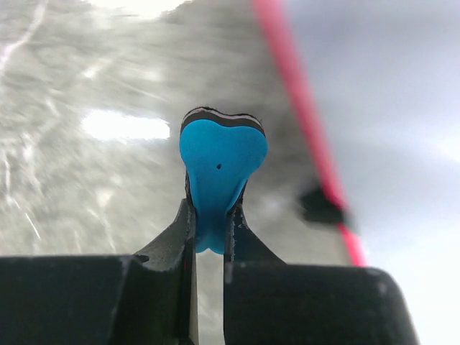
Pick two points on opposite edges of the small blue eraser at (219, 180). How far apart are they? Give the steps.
Real size: about 6.7 cm
Edges: (212, 251), (227, 114)
Apparent size = sqrt((227 - 212)^2 + (251 - 114)^2) = 138 px
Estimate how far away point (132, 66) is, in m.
0.144
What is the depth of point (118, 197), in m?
0.180
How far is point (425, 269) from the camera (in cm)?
21.6
